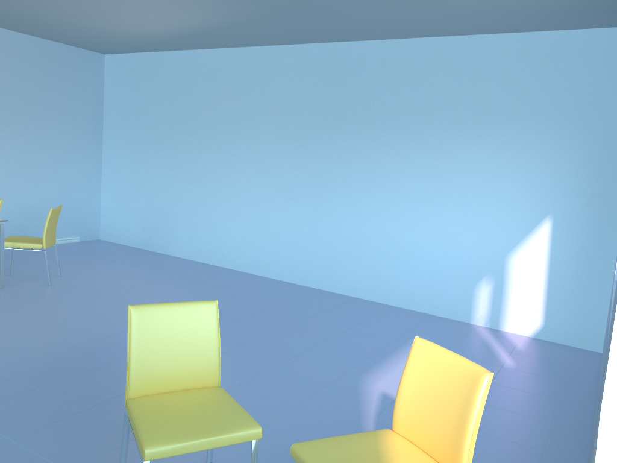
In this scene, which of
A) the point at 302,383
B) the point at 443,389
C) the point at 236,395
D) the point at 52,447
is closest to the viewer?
the point at 443,389

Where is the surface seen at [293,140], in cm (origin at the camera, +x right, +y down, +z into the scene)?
(-16, -95, 559)

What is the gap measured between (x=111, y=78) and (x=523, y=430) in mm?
6495

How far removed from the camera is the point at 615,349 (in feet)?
4.16

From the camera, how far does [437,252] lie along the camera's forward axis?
187 inches

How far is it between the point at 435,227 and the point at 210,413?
11.0 ft

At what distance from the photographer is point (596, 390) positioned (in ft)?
10.9

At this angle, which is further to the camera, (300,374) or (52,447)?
(300,374)

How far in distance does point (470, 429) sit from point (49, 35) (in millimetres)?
6407

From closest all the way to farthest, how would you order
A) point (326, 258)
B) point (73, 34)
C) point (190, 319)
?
point (190, 319)
point (326, 258)
point (73, 34)

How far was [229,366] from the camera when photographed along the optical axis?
10.8ft

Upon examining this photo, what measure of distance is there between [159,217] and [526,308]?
175 inches

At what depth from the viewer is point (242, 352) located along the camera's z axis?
3517mm

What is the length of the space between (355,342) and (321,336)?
0.87ft

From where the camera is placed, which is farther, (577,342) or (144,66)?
(144,66)

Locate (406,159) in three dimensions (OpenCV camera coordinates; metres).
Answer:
(0.91, -0.67, 4.96)

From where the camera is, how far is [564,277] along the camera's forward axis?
4248 mm

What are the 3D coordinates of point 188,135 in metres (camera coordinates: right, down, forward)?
(-1.43, -1.15, 6.37)

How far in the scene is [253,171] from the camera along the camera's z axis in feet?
19.2

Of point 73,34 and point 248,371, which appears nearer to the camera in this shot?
point 248,371

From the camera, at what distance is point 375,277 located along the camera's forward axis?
5113 millimetres

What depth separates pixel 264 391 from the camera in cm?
296

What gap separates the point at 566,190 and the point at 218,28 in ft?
11.5
